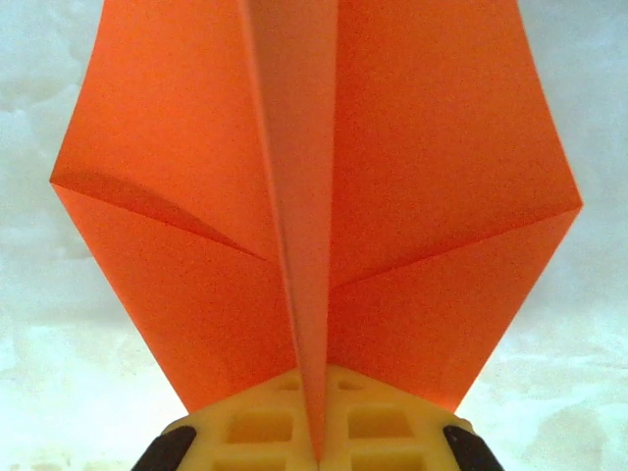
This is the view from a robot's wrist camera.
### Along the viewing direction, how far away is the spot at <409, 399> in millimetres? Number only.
72

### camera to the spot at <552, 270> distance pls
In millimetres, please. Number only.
101

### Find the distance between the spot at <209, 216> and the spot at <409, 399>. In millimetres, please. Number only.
60

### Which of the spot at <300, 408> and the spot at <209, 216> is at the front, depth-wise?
spot at <300, 408>

